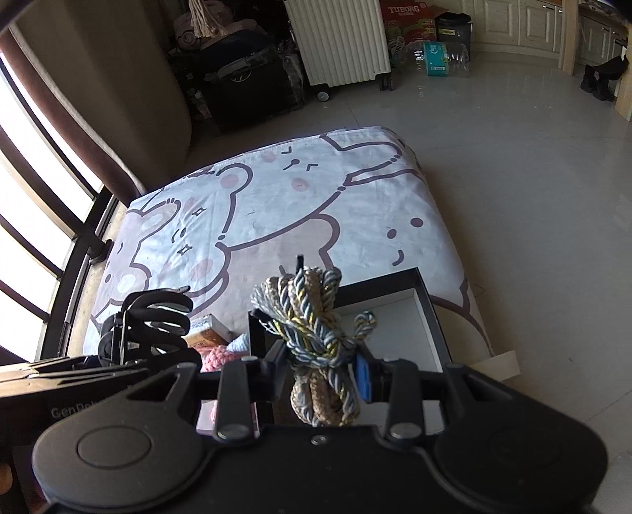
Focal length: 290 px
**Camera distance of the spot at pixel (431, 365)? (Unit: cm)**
31.5

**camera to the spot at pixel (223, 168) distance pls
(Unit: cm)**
62.8

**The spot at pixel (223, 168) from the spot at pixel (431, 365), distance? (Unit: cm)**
59.1

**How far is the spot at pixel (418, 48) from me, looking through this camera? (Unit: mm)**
997

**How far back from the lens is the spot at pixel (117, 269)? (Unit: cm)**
56.3

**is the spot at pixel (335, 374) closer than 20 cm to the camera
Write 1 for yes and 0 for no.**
1

